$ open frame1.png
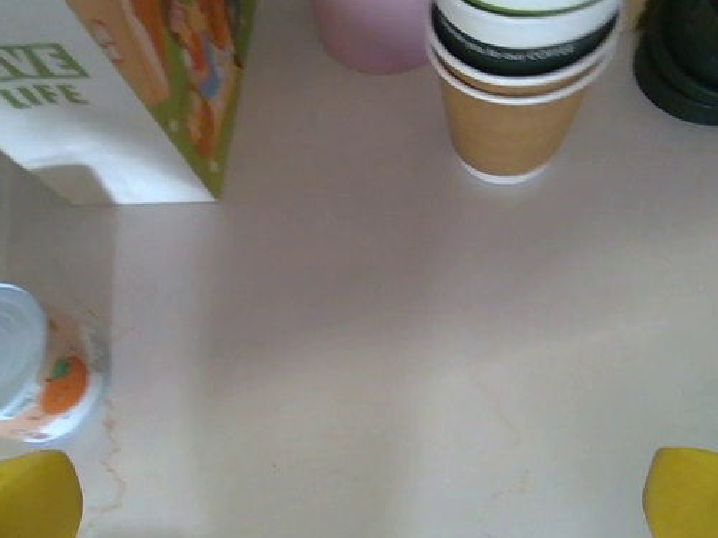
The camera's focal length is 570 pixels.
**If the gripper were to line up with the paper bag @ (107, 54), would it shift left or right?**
Left.

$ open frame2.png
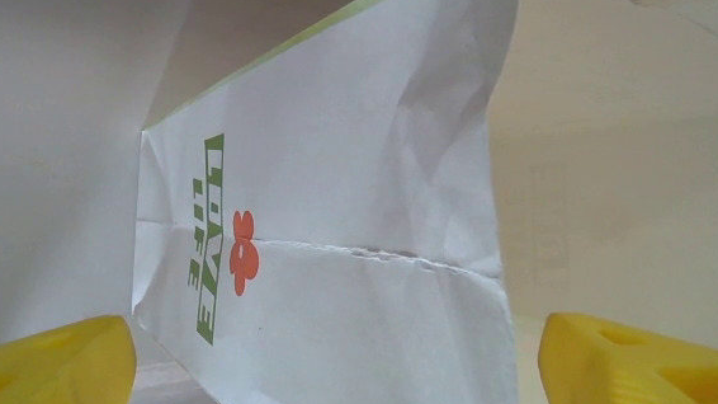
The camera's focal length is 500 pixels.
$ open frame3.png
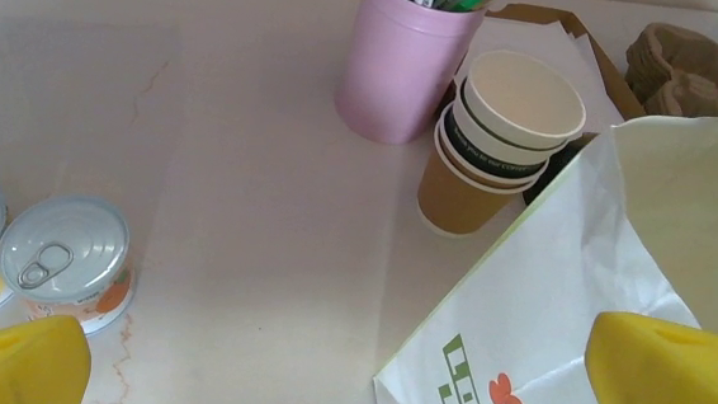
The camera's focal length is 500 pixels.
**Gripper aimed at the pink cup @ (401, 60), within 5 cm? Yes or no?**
No.

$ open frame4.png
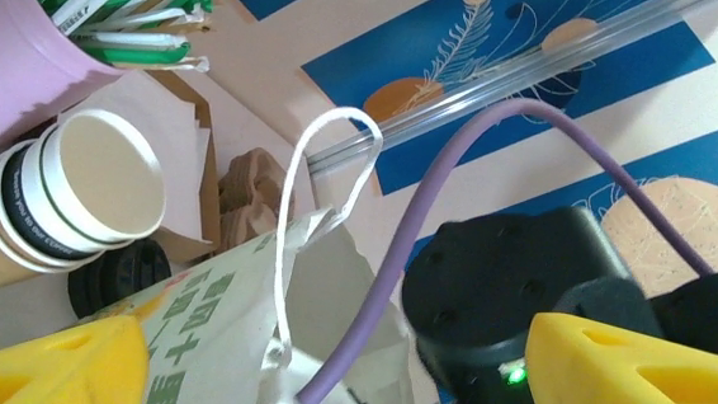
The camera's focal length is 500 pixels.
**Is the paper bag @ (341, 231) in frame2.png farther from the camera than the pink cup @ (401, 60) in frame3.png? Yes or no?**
No.

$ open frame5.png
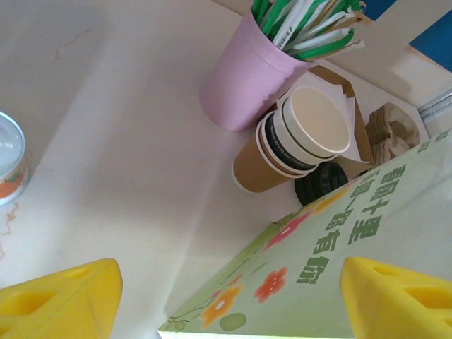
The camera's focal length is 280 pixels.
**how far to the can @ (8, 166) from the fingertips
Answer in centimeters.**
22.5 cm.

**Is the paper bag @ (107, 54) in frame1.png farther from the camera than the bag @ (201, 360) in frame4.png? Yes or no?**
Yes.

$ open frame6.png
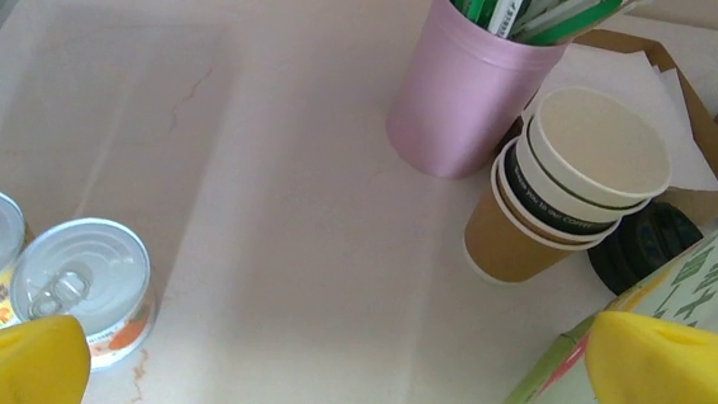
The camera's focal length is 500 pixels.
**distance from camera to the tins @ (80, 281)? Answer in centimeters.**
28.6 cm.

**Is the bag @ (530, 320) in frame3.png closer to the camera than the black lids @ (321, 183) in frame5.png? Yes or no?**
Yes.

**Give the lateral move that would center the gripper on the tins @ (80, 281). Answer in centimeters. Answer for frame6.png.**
Left 14.6 cm.

